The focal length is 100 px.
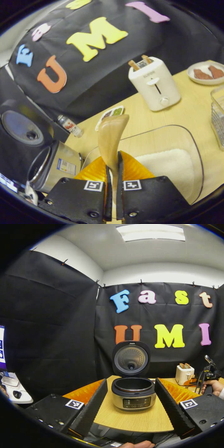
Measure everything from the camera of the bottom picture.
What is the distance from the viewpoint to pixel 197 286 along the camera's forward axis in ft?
2.594

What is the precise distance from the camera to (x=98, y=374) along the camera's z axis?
43.96 inches

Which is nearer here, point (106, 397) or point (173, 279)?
point (106, 397)

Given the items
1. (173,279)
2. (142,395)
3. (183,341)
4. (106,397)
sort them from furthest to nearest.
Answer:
(173,279) > (183,341) > (106,397) > (142,395)

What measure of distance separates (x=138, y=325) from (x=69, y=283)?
3.138 feet

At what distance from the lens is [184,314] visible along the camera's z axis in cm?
85.5

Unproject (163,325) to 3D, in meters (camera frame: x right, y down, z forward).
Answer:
(0.532, -0.133, 0.939)

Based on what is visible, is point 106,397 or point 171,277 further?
point 171,277

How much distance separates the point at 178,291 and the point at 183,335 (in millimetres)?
649

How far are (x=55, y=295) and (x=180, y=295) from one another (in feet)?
4.524

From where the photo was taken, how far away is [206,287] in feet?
2.361

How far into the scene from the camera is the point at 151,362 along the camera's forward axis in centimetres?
91.2

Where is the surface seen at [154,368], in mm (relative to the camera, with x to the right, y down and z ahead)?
(420, 379, 887)

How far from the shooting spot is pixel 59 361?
80.6 centimetres

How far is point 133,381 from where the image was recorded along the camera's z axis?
1.537 ft

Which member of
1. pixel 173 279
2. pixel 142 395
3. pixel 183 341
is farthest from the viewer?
pixel 173 279

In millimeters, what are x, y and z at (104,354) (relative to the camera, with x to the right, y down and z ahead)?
(-97, 237, 1138)

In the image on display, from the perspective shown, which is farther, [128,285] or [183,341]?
[128,285]

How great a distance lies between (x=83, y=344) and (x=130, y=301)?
778mm

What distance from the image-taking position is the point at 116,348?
1.704ft

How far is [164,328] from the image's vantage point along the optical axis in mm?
926

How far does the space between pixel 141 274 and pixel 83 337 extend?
4.940ft
